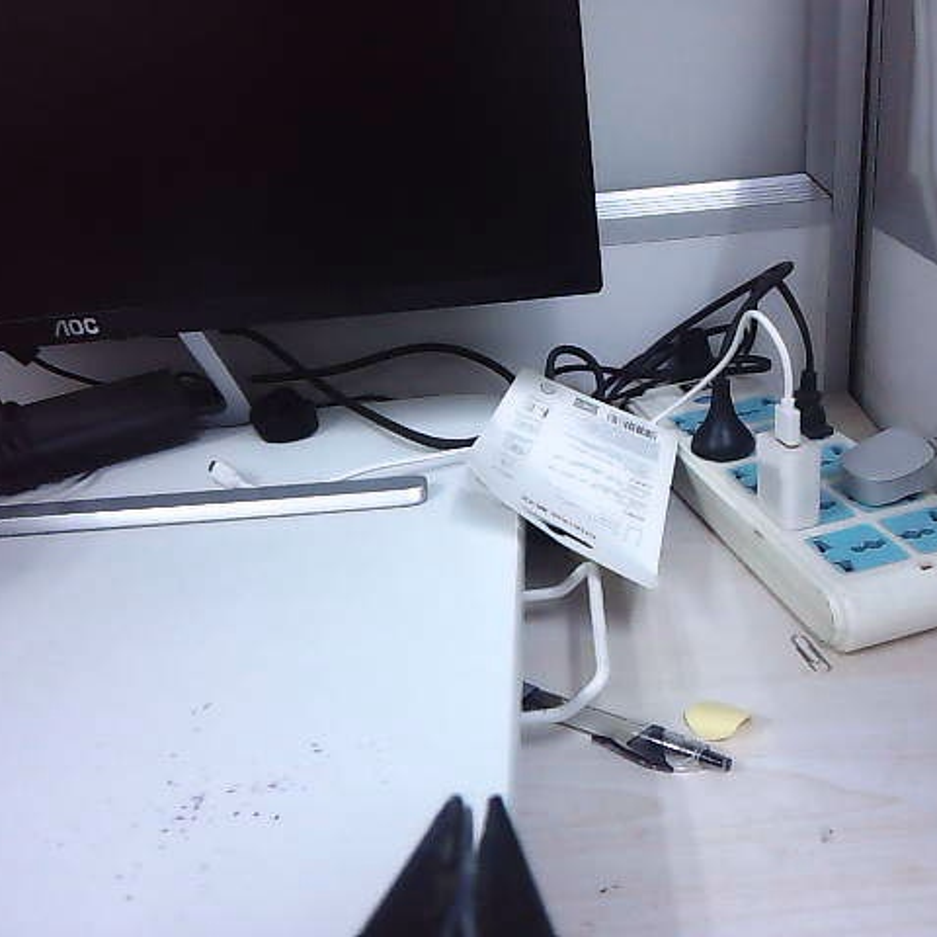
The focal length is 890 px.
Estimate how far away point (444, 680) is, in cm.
32.5
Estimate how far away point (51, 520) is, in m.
0.459
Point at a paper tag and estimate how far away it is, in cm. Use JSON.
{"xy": [578, 475], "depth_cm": 47.3}
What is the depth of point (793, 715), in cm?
37.6
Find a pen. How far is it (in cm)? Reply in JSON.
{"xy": [637, 738], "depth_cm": 36.9}
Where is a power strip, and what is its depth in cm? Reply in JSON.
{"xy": [842, 529], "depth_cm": 43.7}
